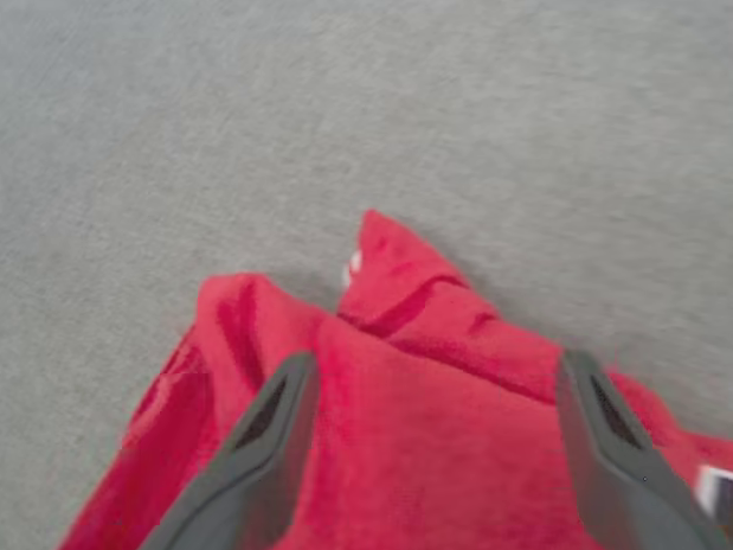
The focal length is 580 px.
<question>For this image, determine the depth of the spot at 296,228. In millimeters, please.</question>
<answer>approximately 208 millimeters</answer>
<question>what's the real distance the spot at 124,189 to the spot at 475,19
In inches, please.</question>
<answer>approximately 6.2 inches</answer>
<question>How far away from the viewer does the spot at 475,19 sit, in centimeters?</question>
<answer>approximately 21.9 centimeters</answer>
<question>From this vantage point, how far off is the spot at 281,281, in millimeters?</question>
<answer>approximately 202 millimeters</answer>
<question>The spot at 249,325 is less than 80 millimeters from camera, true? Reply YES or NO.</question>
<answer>NO</answer>
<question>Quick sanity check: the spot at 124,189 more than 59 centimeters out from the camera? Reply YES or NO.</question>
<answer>NO</answer>
